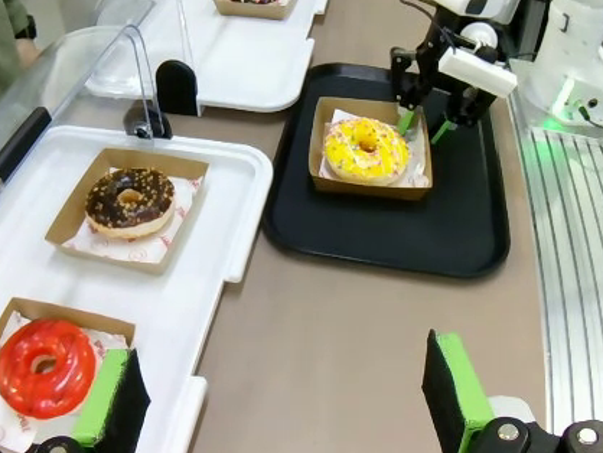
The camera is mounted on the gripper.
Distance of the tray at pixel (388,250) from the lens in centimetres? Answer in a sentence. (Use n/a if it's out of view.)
Its depth is about 52.1 cm.

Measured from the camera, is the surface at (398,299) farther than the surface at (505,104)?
no

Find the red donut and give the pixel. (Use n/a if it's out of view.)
(45,367)

